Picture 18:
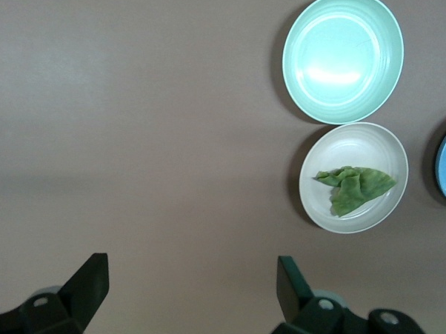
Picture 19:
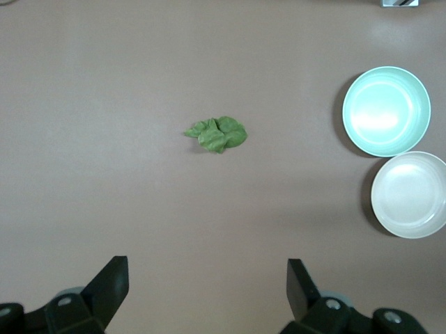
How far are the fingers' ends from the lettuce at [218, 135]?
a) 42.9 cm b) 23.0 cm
a) 42.9 cm
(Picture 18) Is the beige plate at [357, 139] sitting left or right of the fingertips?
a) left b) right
b) right
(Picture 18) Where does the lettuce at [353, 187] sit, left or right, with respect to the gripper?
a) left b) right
b) right
